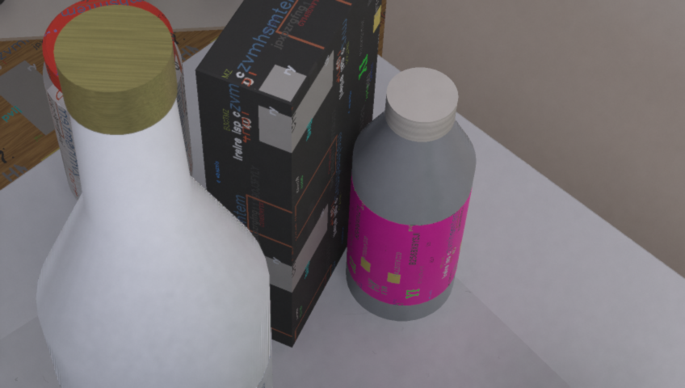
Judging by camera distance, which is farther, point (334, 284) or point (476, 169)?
point (476, 169)

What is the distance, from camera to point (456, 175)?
549mm

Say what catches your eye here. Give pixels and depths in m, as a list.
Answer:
- box (289,135): 0.483 m

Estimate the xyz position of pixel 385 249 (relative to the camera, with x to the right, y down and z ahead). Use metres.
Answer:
(0.020, 0.025, 0.579)

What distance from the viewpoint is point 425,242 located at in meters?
0.572

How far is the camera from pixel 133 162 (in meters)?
0.339

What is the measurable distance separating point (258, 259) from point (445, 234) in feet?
0.569

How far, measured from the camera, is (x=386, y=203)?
1.810 ft

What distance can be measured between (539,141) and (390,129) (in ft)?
1.097

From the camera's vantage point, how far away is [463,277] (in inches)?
25.32

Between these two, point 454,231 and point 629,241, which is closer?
point 454,231

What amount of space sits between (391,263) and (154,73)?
28.4cm

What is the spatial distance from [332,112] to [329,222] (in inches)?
3.26

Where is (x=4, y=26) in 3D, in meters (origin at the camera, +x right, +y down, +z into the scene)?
(-0.523, -0.259, 1.969)

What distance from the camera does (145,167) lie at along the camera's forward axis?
0.343 metres

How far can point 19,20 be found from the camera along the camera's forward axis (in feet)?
6.486

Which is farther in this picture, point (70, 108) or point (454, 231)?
point (454, 231)

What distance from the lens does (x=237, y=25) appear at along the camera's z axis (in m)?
0.490
